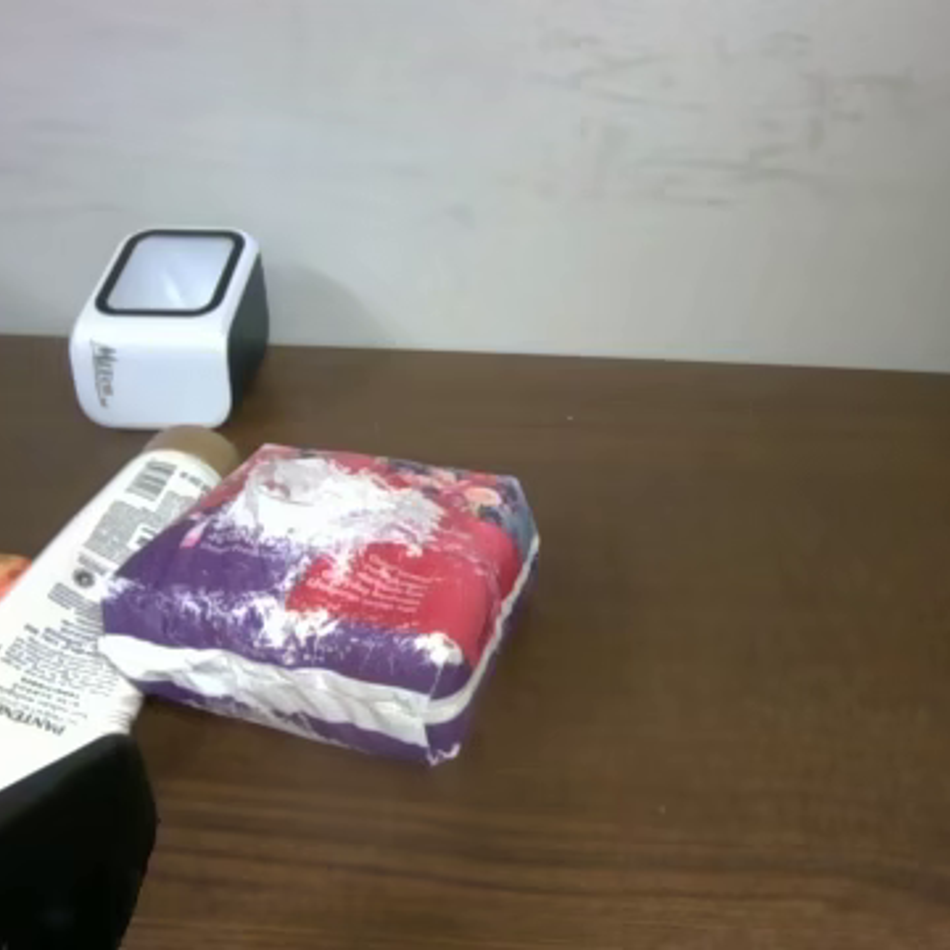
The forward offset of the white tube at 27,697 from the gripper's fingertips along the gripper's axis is 14.7 cm.
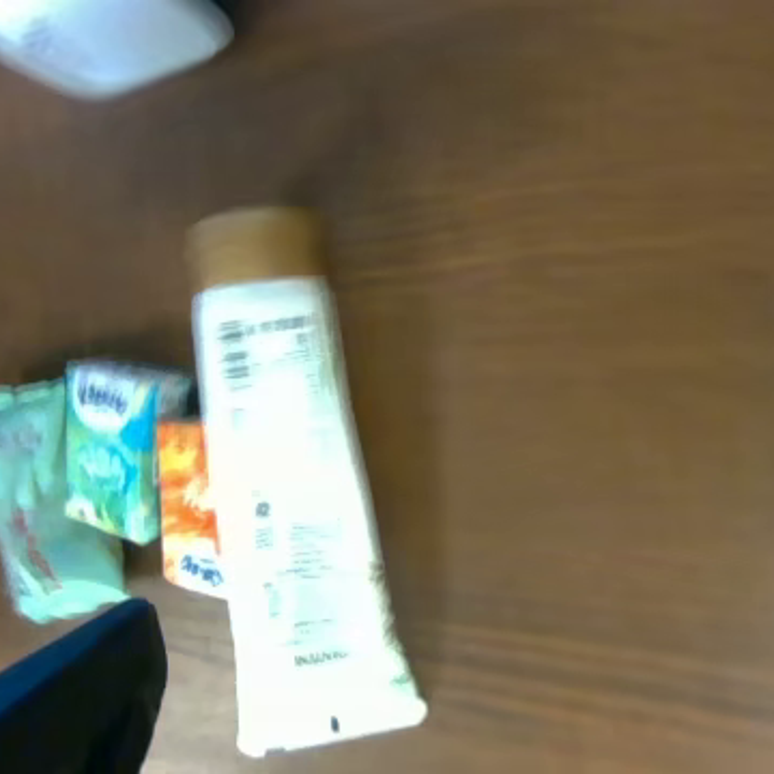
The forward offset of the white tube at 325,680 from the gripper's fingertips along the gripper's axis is 12.8 cm.
